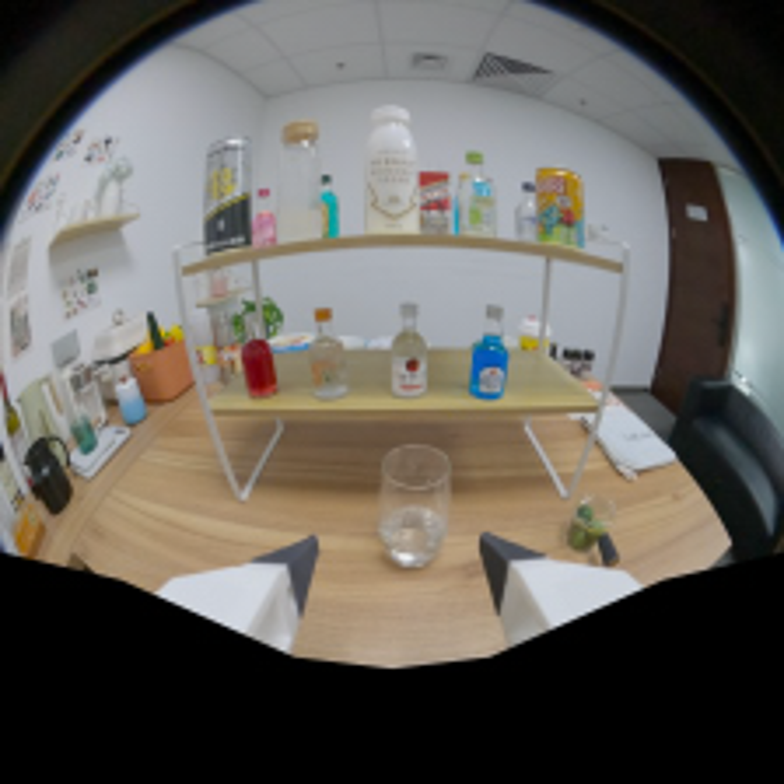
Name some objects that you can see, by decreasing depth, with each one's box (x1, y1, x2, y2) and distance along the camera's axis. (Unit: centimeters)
two-tier wooden shelf: [175, 234, 630, 500], 36.4 cm
clear glass bottle: [252, 189, 276, 248], 33.9 cm
clear glass bottle: [322, 175, 340, 238], 33.5 cm
clear glass bottle: [514, 182, 539, 242], 32.1 cm
red liquid bottle: [242, 312, 276, 399], 31.6 cm
clear drinking glass: [378, 444, 452, 567], 31.2 cm
blue liquid bottle: [469, 304, 508, 399], 31.0 cm
clear glass bottle: [308, 308, 346, 399], 30.9 cm
clear glass bottle: [392, 304, 427, 396], 30.6 cm
small glass with limes: [567, 497, 616, 553], 29.0 cm
clear glass bottle: [458, 150, 497, 238], 24.2 cm
clear glass bottle: [276, 122, 322, 242], 23.8 cm
white bottle: [364, 105, 420, 234], 23.0 cm
yellow beverage can: [536, 168, 584, 248], 21.8 cm
black and silver can: [203, 136, 252, 256], 20.5 cm

